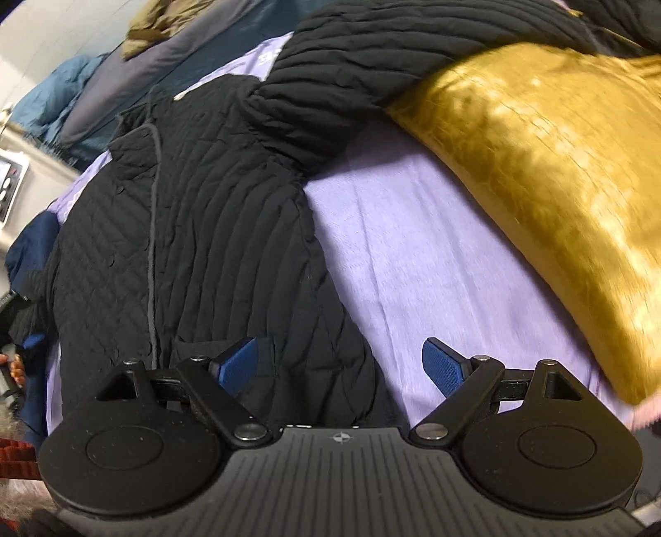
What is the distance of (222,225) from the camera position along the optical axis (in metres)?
0.26

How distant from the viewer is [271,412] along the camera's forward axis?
0.616 ft

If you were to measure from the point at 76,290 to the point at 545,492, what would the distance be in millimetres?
519

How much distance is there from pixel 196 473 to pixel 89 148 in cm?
152.7

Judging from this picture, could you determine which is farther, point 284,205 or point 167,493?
point 284,205

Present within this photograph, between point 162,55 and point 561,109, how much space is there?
104.6 cm

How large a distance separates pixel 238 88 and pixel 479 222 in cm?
29.6

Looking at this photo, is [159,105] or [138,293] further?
[159,105]

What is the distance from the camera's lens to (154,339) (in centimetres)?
25.6

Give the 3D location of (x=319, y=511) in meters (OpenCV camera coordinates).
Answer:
(-0.003, 0.038, 0.036)

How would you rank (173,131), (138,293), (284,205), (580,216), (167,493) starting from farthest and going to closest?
(173,131) → (138,293) → (284,205) → (580,216) → (167,493)

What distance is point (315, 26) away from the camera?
25.3 centimetres

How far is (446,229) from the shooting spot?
23.2cm

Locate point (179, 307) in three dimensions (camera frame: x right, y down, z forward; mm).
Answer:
(-148, 39, 259)

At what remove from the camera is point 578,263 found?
140 mm

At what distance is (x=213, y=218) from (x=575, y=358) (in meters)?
0.32

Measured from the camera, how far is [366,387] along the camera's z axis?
0.17 metres

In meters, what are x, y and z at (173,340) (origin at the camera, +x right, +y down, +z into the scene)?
(-0.155, 0.070, 0.254)

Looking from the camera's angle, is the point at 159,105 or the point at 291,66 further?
the point at 159,105

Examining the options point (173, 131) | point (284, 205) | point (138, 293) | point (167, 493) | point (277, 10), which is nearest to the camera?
point (167, 493)

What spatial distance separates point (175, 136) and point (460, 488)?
416 millimetres

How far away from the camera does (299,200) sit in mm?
238

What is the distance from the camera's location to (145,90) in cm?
79.5
